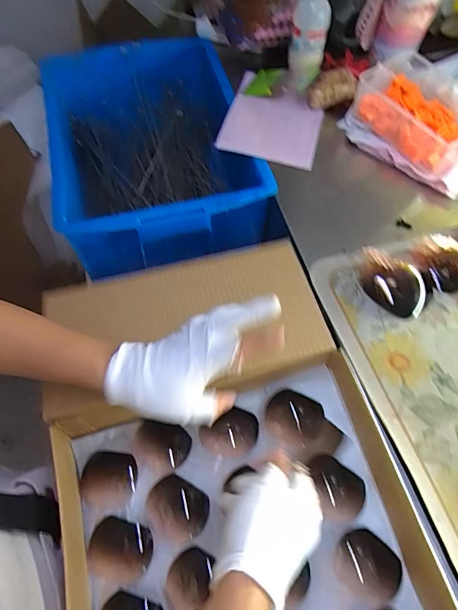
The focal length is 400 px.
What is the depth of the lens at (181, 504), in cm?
43.0
